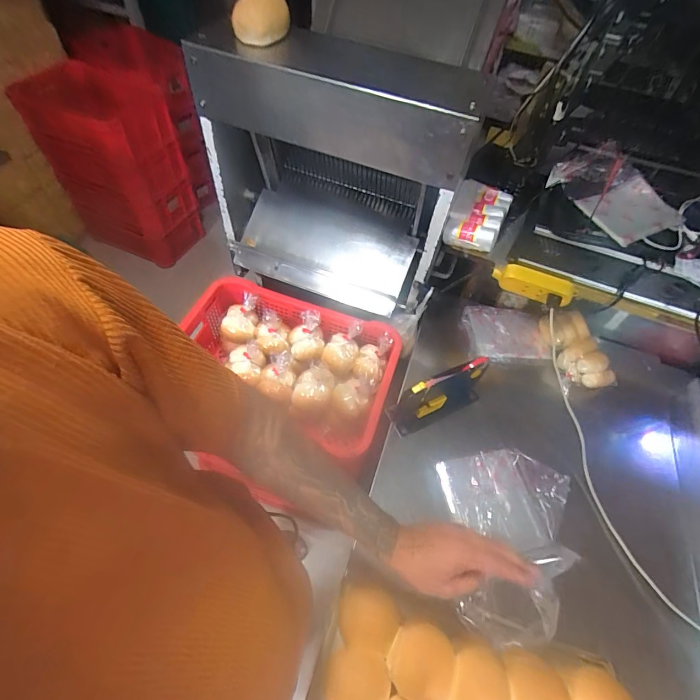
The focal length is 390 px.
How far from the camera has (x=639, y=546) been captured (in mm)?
806

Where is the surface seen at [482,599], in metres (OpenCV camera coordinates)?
(0.165, 0.309, 0.484)

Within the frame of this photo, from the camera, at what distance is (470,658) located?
538 millimetres

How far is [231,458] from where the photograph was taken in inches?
17.15

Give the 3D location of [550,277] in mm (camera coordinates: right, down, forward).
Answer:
(426, -154, 829)

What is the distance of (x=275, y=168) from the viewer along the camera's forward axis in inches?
40.95

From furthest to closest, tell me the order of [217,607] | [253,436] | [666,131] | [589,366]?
1. [589,366]
2. [666,131]
3. [253,436]
4. [217,607]

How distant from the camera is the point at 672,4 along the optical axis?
59.3cm

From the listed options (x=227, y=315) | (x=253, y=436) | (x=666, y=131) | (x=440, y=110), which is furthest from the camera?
(x=227, y=315)

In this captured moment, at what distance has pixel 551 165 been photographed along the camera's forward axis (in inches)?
32.06

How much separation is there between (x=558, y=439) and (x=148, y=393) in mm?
1037

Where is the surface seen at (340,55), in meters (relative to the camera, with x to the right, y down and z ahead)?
(-0.020, -0.610, 0.808)

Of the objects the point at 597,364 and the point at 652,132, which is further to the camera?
the point at 597,364

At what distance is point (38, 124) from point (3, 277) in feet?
6.487

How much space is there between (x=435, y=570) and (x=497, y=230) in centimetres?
65.8

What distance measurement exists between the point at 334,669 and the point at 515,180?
104.0cm

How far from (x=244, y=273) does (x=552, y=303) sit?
845 mm

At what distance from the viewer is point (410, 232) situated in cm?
100.9

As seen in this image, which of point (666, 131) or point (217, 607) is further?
point (666, 131)

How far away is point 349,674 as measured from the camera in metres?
0.534

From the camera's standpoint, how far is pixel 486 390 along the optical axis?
3.514 ft

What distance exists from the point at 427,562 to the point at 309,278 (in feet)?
2.376

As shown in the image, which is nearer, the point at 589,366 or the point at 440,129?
the point at 440,129
